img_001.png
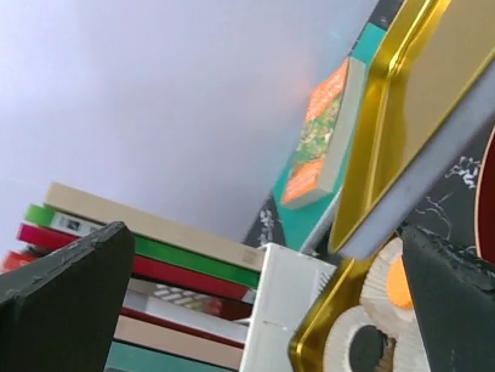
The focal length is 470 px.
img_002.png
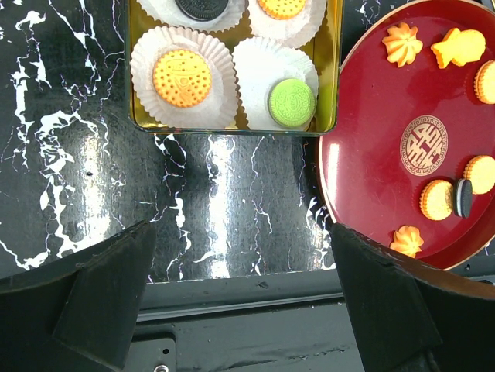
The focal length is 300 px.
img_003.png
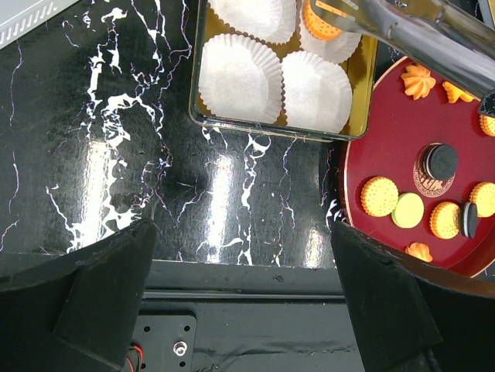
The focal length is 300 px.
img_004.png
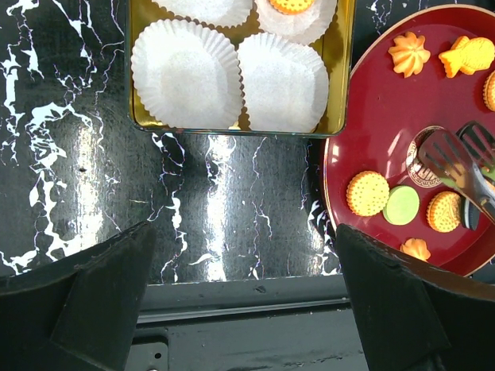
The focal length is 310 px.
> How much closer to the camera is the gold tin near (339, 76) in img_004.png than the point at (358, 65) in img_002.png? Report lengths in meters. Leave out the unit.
0.048
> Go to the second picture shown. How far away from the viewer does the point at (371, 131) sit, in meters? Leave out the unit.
0.329
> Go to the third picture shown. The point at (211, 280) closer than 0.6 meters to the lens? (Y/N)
Y
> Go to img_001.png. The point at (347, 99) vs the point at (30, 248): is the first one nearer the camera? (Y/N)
N
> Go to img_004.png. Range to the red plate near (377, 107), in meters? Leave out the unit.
0.319
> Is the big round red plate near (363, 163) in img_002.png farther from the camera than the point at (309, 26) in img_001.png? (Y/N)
N
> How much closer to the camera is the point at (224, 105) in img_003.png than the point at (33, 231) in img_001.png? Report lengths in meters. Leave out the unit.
0.128
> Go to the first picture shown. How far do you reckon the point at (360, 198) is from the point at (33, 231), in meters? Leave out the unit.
0.316
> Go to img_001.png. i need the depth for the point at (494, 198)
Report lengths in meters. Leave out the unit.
0.340
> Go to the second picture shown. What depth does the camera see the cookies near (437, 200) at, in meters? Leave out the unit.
0.355
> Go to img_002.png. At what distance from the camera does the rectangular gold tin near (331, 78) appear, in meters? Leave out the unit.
0.268
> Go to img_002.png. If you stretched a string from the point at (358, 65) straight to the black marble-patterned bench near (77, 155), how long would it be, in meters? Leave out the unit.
0.285
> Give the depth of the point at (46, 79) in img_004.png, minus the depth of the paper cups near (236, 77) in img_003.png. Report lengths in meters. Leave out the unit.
-0.061
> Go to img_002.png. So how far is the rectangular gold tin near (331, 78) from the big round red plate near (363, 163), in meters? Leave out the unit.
0.109
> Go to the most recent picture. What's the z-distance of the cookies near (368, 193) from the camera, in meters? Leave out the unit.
0.320
